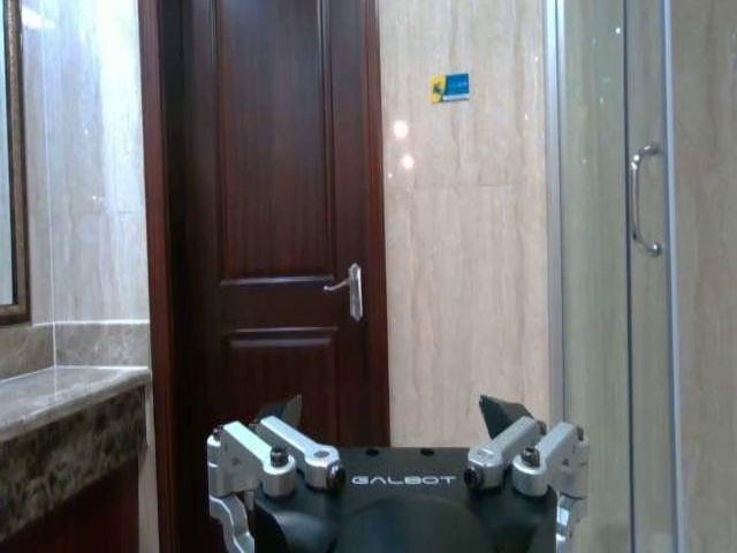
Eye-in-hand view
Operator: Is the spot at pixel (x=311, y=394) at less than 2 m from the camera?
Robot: yes
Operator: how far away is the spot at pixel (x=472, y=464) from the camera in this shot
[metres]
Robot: The depth of the spot at pixel (x=472, y=464) is 0.13 m.
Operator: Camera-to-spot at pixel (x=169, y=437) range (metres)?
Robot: The depth of the spot at pixel (x=169, y=437) is 1.28 m.
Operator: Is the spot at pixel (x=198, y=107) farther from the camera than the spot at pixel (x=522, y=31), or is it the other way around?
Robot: Looking at the spot at pixel (x=198, y=107) and the spot at pixel (x=522, y=31), the one further back is the spot at pixel (x=198, y=107).
